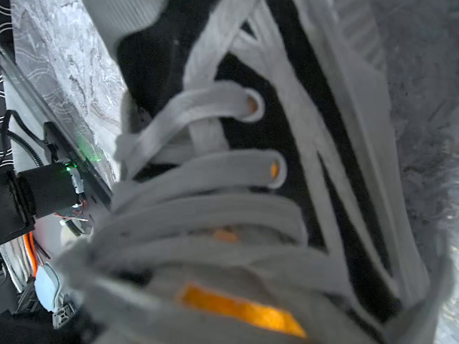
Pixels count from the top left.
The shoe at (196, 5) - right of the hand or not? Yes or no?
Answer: No
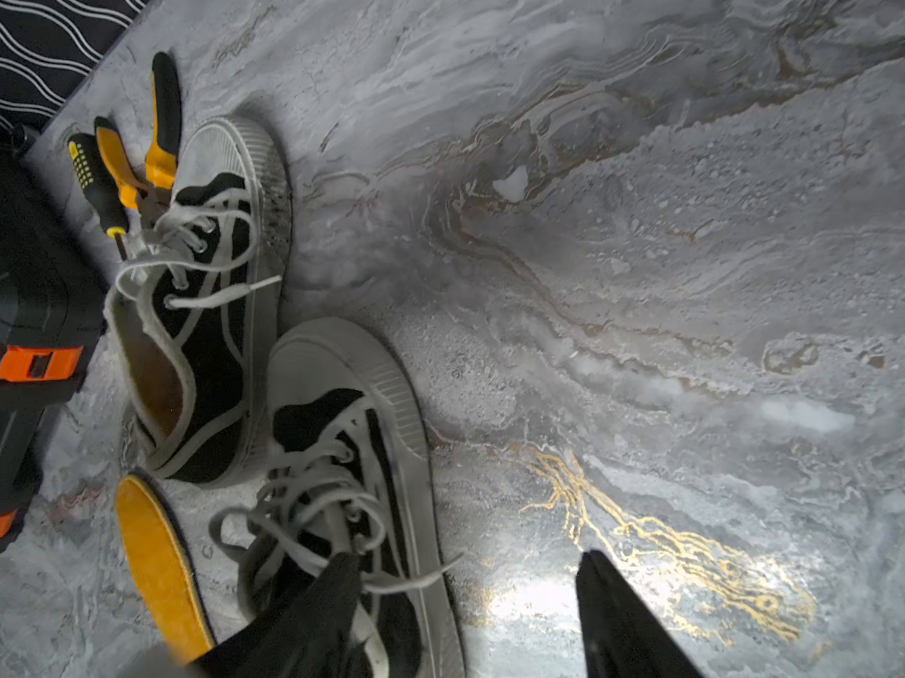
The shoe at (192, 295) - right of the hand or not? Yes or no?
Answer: No
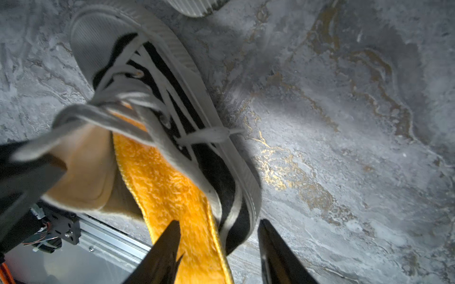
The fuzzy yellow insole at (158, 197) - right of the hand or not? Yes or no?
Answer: No
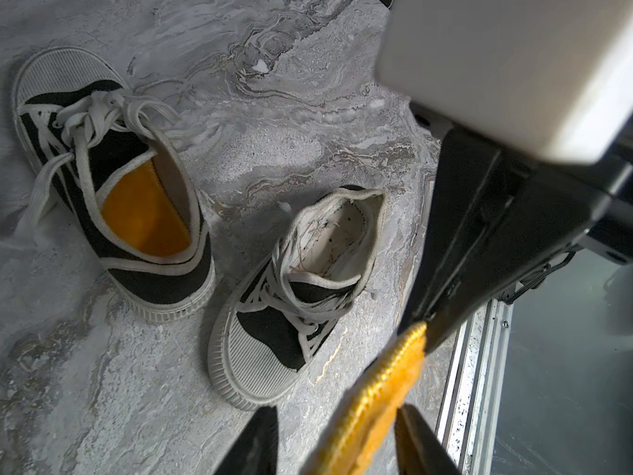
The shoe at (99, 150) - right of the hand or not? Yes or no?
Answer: No
